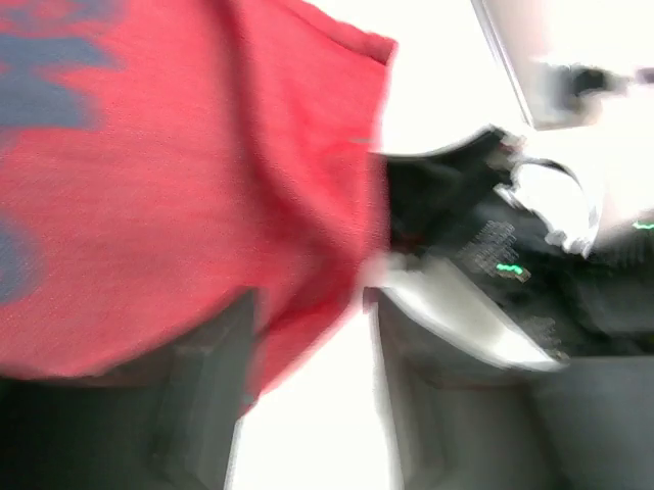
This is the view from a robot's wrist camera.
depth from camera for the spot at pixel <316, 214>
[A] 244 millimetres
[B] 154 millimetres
A

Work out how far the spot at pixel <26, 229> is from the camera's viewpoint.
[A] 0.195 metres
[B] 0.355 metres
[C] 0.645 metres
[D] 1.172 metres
A

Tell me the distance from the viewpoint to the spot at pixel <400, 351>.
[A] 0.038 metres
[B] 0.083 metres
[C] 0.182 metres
B

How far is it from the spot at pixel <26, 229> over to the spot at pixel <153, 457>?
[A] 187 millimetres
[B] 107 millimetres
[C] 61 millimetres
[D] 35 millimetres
A

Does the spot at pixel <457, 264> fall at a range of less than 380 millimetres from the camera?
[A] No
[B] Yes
B

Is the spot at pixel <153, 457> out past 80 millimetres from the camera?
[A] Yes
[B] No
B

